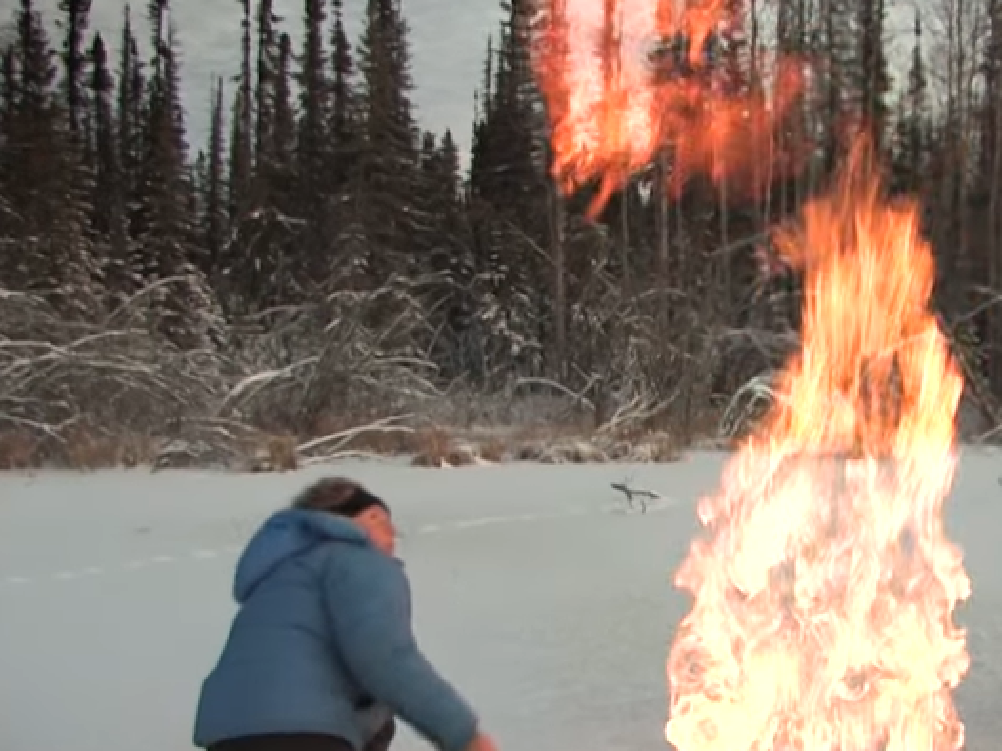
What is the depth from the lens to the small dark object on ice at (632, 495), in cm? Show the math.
Edges: (609, 484), (660, 499)
Actual size across the line of sight ≈ 37.0 cm
Size in pixels = √((660 - 609)² + (499 - 484)²) = 53 px
Focal length ≈ 1460 px
Distance from the camera = focal length × actual size / size in pixels = 1460 × 37.0 / 53 = 1019.2 cm
